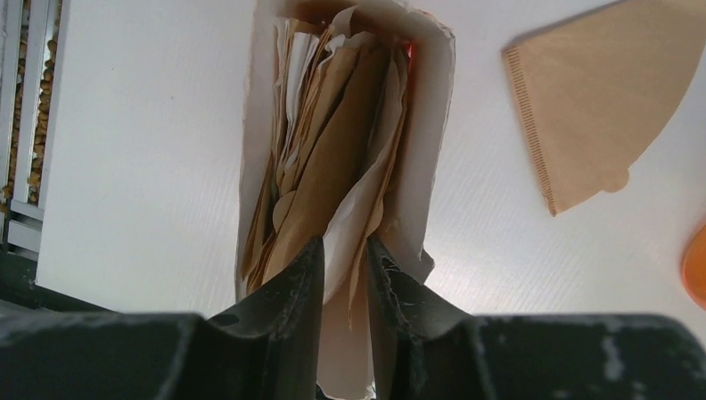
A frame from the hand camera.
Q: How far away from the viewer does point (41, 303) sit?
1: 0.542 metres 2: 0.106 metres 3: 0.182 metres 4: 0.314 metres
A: 4
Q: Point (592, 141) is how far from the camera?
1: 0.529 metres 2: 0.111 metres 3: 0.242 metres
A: 3
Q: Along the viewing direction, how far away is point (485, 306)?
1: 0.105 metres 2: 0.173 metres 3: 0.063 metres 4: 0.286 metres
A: 4
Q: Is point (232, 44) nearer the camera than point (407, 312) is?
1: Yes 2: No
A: 2
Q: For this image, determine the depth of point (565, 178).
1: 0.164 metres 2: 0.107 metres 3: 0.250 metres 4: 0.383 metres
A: 3
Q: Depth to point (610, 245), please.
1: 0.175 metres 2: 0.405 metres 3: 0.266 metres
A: 3
